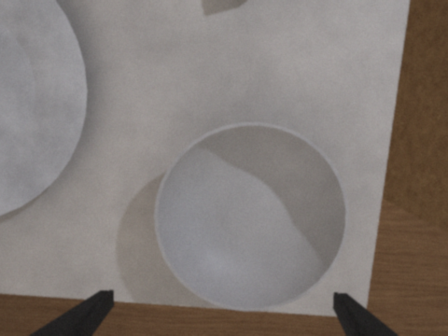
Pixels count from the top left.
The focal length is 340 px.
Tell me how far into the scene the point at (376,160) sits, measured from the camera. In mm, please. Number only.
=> 332
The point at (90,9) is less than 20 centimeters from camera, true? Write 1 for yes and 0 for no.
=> 0
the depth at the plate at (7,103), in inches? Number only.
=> 13
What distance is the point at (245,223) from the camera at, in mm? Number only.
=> 341
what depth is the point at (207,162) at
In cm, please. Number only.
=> 32
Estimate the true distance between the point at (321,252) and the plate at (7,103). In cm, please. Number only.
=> 33
